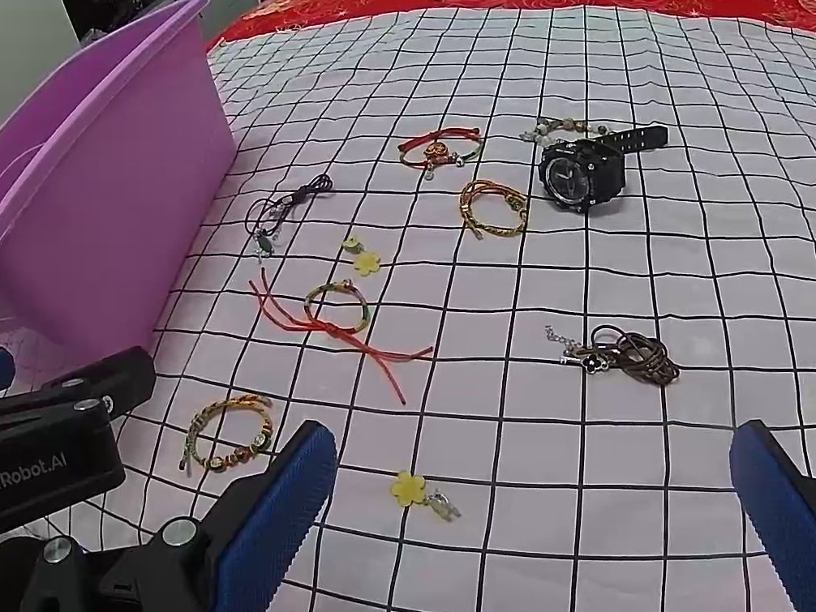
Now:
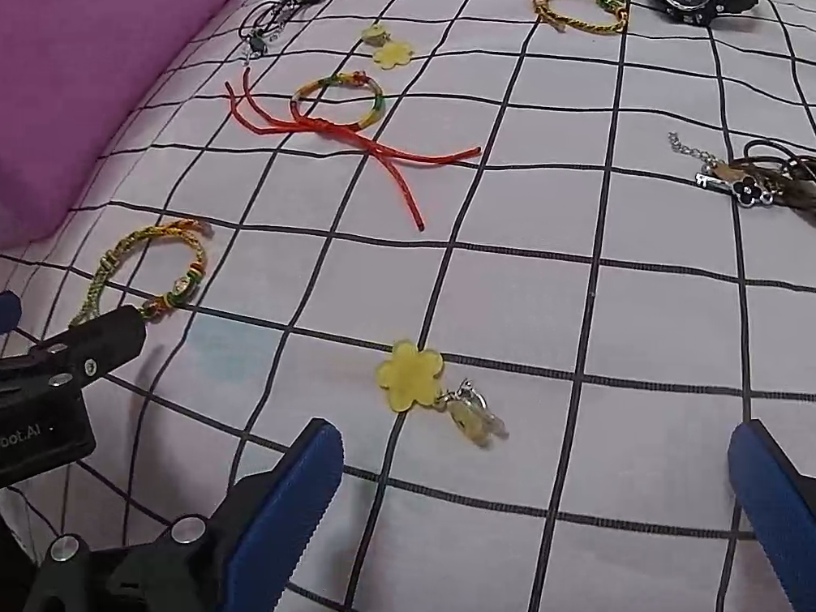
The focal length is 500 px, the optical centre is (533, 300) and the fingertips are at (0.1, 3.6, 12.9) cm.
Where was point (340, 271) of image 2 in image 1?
[360, 431]
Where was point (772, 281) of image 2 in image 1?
[602, 421]
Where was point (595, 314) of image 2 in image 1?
[501, 449]
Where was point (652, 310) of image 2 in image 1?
[531, 445]
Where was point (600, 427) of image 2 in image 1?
[507, 507]
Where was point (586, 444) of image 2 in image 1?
[499, 516]
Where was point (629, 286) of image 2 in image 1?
[519, 432]
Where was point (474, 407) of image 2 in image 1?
[442, 502]
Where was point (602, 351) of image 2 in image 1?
[504, 468]
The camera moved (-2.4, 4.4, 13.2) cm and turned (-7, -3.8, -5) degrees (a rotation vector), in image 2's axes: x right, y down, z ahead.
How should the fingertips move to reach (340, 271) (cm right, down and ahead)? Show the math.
Same point in image 1: (360, 431)
Lens distortion: too large to triangulate
Depth ≈ 15.9 cm
Right of the camera ≈ -6.5 cm
Down from the camera ≈ -1.0 cm
Offset = (right, down, depth) − fingertips = (-6.5, -1.0, 15.9) − (0.1, 3.6, 12.9) = (-6.6, -4.6, 3.0) cm
Between the fingers? no
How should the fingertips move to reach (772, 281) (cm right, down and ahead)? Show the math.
Same point in image 1: (602, 421)
Lens distortion: too large to triangulate
Depth ≈ 14.7 cm
Right of the camera ≈ 7.6 cm
Down from the camera ≈ -0.6 cm
Offset = (right, down, depth) − fingertips = (7.6, -0.6, 14.7) − (0.1, 3.6, 12.9) = (7.5, -4.2, 1.8) cm
Between the fingers? no
